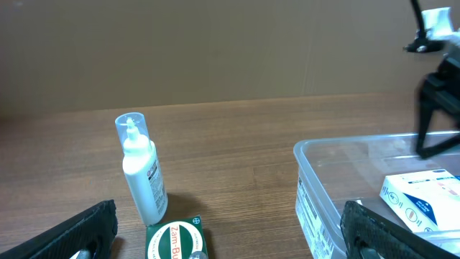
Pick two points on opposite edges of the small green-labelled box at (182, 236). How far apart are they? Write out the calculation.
True size ≈ 6.1 cm
Endpoints: (146, 238), (203, 236)
Size in the image = √((203 − 146)² + (238 − 236)²) = 57 px
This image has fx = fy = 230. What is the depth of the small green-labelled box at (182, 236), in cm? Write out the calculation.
Distance = focal length × true size ÷ size in the image = 230 × 6.1 ÷ 57 = 24.6 cm
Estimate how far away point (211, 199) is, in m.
0.327
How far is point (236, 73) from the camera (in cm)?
58.5
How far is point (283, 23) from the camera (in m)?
0.536
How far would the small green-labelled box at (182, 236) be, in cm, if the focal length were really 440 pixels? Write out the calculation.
Distance = focal length × true size ÷ size in the image = 440 × 6.1 ÷ 57 = 47.1 cm
